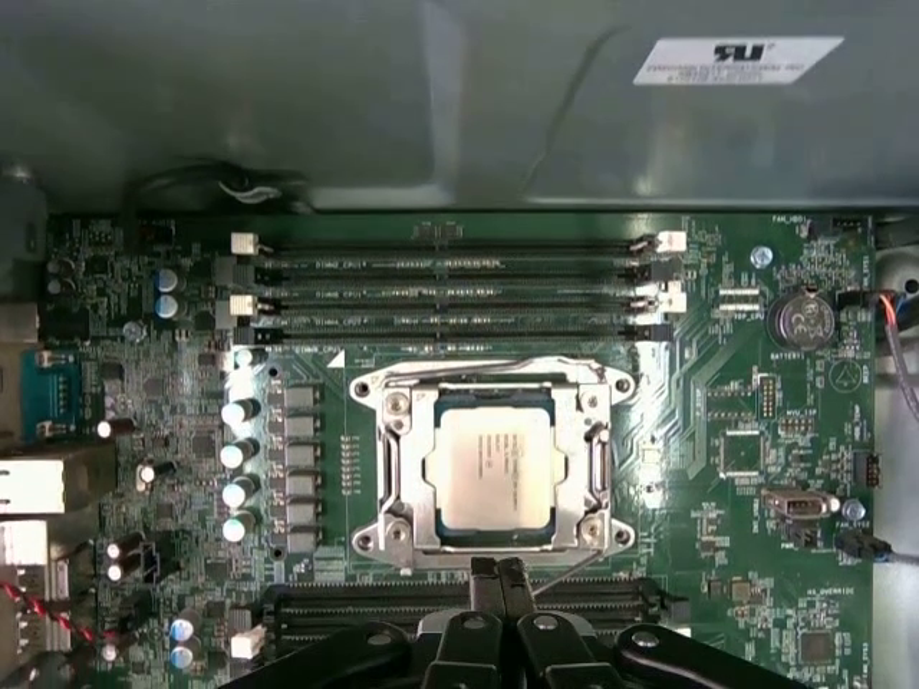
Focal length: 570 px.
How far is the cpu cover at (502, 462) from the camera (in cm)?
20.0
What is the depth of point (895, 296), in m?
0.192
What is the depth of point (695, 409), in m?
0.208
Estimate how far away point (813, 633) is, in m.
0.211
